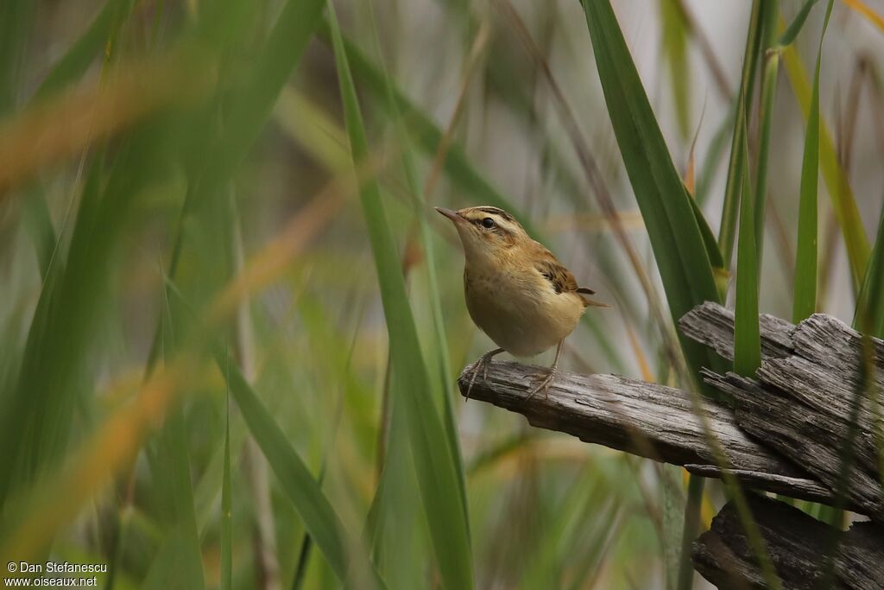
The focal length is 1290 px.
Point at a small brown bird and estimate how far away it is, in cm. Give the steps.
Location: (515, 289)
Edges: (473, 208), (554, 376)
Apparent size = √((554 − 473)² + (376 − 208)²) = 187 px
Real size ≈ 8.2 cm
Distance from the camera = focal length × real size ÷ apparent size = 1290 × 8.2 ÷ 187 = 56.6 cm
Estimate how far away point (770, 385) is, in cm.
44.4
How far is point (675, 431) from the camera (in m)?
0.444
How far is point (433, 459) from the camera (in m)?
0.420
